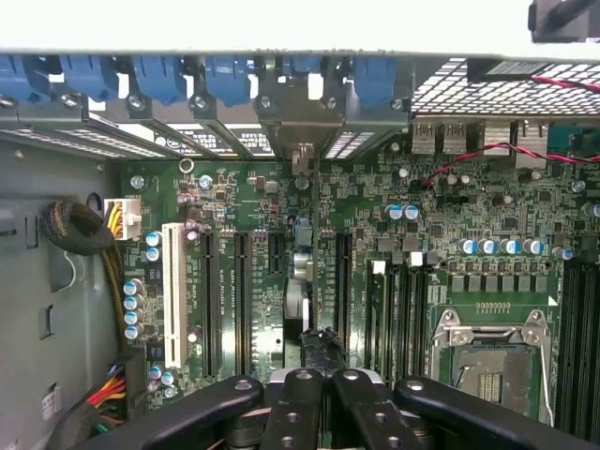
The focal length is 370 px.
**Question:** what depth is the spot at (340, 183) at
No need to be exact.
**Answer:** Roughly 22 centimeters.

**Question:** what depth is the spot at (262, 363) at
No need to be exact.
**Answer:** Roughly 23 centimeters.

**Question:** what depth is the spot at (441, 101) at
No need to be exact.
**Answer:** Roughly 17 centimeters.

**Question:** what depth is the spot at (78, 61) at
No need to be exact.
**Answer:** Roughly 10 centimeters.

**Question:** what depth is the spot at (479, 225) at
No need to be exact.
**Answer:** Roughly 23 centimeters.

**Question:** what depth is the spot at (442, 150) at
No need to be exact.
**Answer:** Roughly 21 centimeters.

